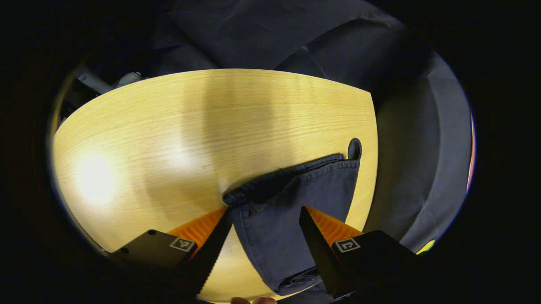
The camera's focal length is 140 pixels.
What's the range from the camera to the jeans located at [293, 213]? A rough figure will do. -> Looks like 0.18m.
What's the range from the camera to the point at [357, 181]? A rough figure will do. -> Looks like 0.27m.
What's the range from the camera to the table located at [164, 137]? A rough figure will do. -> Looks like 0.11m.
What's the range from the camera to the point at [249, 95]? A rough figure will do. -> Looks like 0.15m.
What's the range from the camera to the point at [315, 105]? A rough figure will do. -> Looks like 0.19m.
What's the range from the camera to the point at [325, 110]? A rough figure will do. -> Looks like 0.20m.
